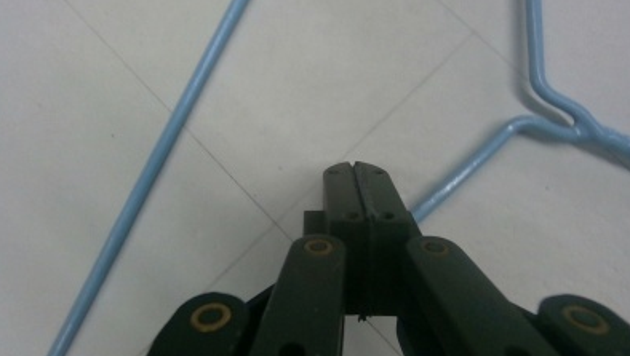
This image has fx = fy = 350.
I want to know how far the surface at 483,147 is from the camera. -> Approx. 110 mm.
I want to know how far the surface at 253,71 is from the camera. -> Approx. 118 mm.
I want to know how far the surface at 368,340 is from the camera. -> Approx. 107 mm.
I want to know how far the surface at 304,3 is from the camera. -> Approx. 119 mm.
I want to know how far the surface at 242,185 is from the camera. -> Approx. 114 mm.
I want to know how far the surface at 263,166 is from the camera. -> Approx. 115 mm.
